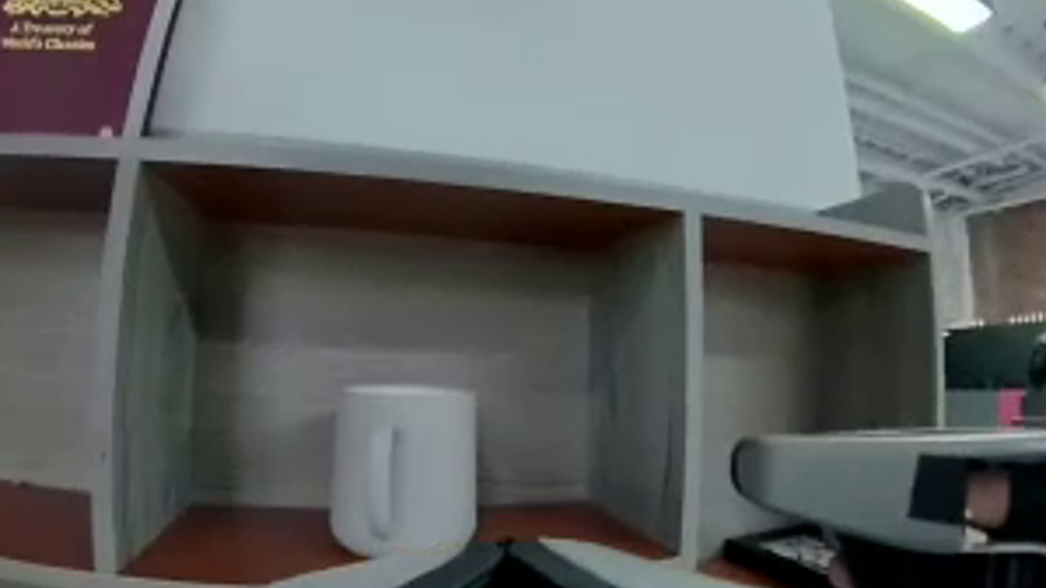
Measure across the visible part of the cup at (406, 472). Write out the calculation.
Real span: about 7.9 cm
Edges: (334, 472), (477, 472)
Apparent span = 477 - 334 = 143 px
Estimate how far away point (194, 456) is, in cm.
32.5
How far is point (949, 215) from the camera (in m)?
3.687
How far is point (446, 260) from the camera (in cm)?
39.5
